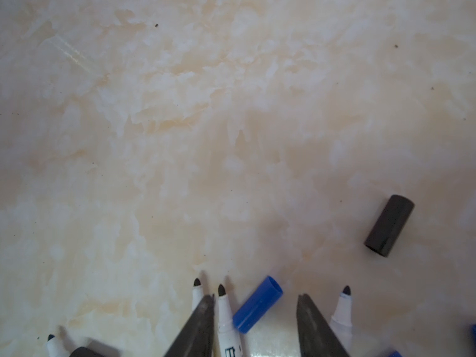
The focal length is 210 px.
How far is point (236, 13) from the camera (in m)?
0.191
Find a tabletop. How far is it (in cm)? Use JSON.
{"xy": [184, 129], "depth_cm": 18.0}
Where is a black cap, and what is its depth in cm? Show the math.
Location: (389, 225)
Edges: (374, 252), (404, 197)
Size in the image = √((404 − 374)² + (252 − 197)²) = 63 px
True size ≈ 3.5 cm
Depth = focal length × true size ÷ size in the image = 210 × 3.5 ÷ 63 = 11.7 cm
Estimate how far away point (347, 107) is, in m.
0.152
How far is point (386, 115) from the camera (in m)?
0.145
